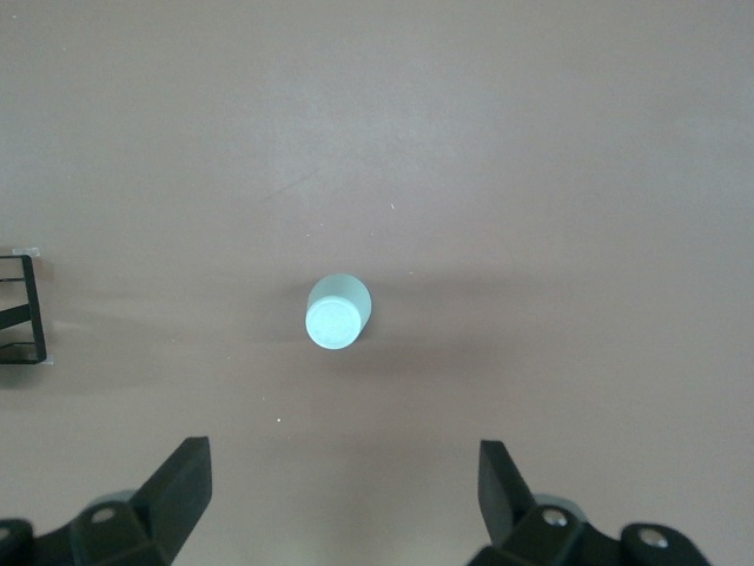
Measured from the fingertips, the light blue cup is 29.7 cm away.
